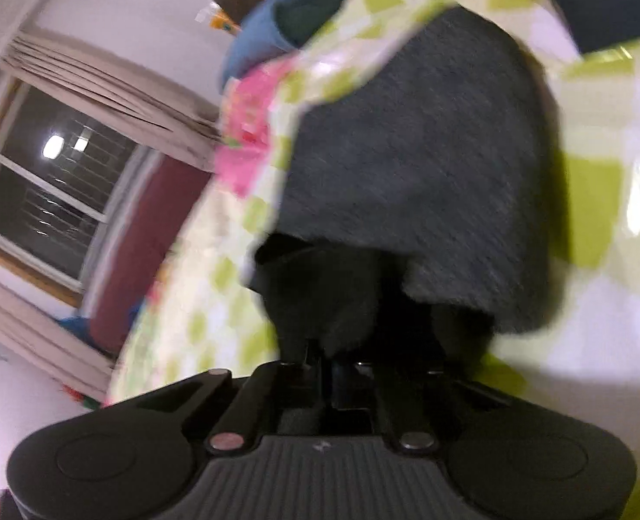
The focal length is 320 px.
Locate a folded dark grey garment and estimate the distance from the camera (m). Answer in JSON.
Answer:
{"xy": [425, 162], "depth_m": 0.164}

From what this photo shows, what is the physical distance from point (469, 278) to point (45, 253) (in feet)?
9.116

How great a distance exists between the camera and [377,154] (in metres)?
0.196

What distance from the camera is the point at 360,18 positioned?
35.2 cm

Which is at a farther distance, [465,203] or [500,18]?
[500,18]

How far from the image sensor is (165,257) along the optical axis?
1.887 meters

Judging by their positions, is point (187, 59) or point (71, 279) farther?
point (71, 279)

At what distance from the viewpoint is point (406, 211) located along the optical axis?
16.0cm

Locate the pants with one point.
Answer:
(321, 300)

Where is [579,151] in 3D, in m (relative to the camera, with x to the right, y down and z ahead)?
(0.125, -0.053, 0.112)

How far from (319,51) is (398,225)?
0.363 m

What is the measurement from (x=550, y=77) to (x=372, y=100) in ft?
0.419

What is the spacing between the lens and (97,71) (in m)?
1.370

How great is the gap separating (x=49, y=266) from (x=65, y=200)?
21.44 inches

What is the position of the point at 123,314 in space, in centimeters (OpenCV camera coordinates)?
(-134.1, 36.9, 190.1)

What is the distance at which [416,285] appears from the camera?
112 millimetres

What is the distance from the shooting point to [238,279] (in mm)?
455

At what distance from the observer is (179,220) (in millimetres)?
1858

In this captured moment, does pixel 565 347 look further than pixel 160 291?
No
